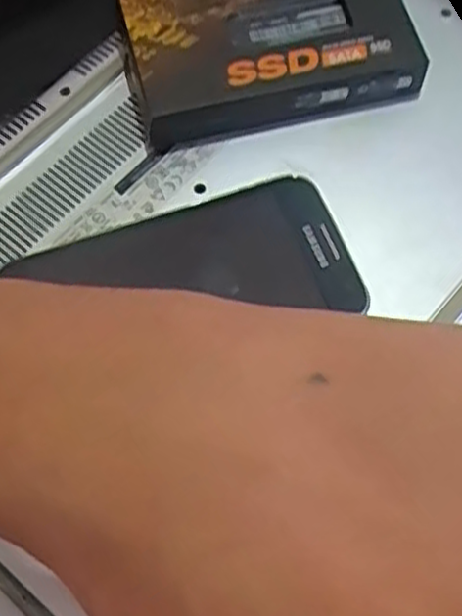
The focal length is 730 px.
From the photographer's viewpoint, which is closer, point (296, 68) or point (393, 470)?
point (393, 470)

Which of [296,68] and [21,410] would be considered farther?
[296,68]

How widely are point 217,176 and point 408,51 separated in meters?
0.090

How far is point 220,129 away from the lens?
0.305 meters

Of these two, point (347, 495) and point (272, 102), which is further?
point (272, 102)

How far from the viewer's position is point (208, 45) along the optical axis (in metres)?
0.304

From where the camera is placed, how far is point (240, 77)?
29.8 cm

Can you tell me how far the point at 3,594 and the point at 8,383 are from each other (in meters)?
0.187

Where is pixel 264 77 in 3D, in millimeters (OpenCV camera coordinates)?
(13, -89, 297)

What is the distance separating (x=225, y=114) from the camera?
301 mm

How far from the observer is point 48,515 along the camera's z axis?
9.1 cm

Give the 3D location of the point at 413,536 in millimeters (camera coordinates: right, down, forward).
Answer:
(21, 27, 85)

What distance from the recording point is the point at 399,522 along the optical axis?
0.086 metres

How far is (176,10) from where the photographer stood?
1.002 ft

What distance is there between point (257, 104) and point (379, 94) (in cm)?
5.1

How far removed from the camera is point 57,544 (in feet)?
0.300

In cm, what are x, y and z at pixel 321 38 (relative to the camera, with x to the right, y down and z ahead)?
(3.6, -10.7, 30.7)

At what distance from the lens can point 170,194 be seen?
0.971ft

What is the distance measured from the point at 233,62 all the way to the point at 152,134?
42mm

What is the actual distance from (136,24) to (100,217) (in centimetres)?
8.1
